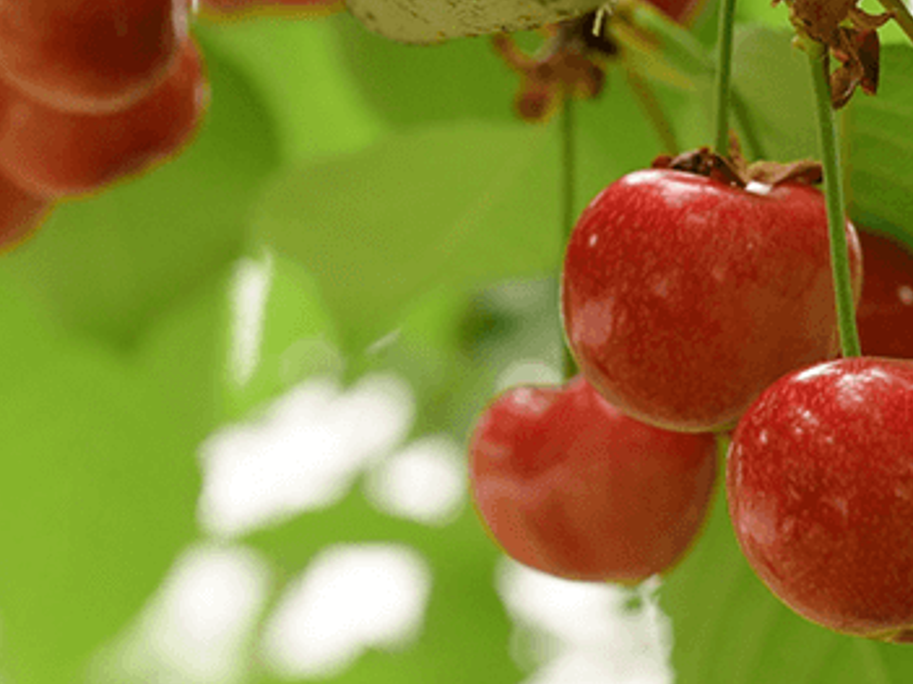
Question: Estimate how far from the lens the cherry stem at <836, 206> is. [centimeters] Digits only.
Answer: 17.5

